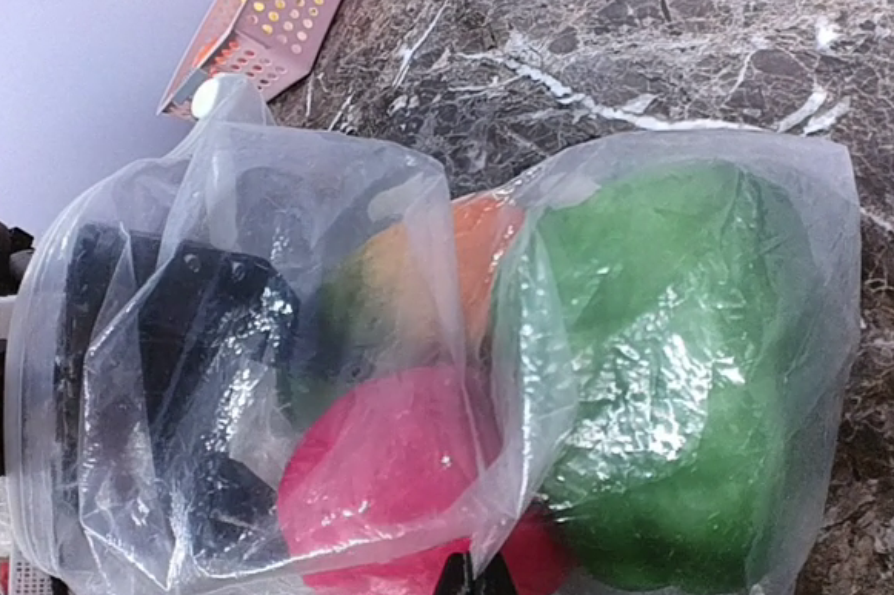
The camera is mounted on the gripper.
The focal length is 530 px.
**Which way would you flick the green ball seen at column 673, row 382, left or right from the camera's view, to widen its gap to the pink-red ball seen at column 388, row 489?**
right

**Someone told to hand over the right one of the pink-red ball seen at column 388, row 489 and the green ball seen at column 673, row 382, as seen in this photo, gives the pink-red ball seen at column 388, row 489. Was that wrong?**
yes

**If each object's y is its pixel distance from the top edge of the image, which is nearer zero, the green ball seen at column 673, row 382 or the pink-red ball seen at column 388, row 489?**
the green ball

